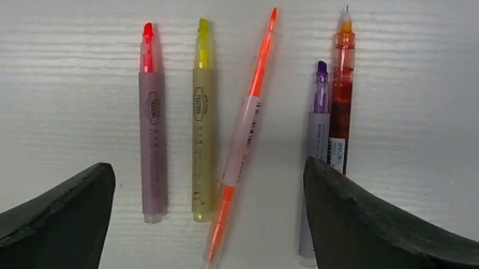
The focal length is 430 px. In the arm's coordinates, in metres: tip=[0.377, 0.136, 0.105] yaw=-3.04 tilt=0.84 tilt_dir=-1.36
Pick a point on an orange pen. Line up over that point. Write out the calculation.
Orange pen: at (243, 136)
Where the gripper would land: (230, 146)
Error right in the image ≈ 0.006 m
Error up in the image ≈ 0.004 m
Image right, in the arm's axes = (cos(yaw), sin(yaw)) = (cos(-3.04), sin(-3.04)) = (-0.995, -0.101)
Image up, in the arm's axes = (-sin(yaw), cos(yaw)) = (0.101, -0.995)
Move = error right × image right + error up × image up = 0.006 × (-0.995, -0.101) + 0.004 × (0.101, -0.995) = (-0.006, -0.005) m
Goal = tip + move = (0.377, 0.136) + (-0.006, -0.005) = (0.371, 0.131) m
Length of the move = √((-0.006)² + (-0.005)²) = 0.008 m
Lined up before moving (within 0.02 m)? 0.008 < 0.02, so yes
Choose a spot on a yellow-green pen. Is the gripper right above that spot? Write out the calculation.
Yellow-green pen: at (203, 72)
Where the gripper would land: (230, 146)
Error right in the image ≈ -0.013 m
Error up in the image ≈ 0.039 m
Image right, in the arm's axes = (cos(yaw), sin(yaw)) = (cos(-3.04), sin(-3.04)) = (-0.995, -0.101)
Image up, in the arm's axes = (-sin(yaw), cos(yaw)) = (0.101, -0.995)
Move = error right × image right + error up × image up = -0.013 × (-0.995, -0.101) + 0.039 × (0.101, -0.995) = (0.017, -0.037) m
Goal = tip + move = (0.377, 0.136) + (0.017, -0.037) = (0.394, 0.099) m
Length of the move = √(0.017² + (-0.037)²) = 0.041 m
Lined up (within 0.02 m)? 0.041 ≥ 0.02, so no
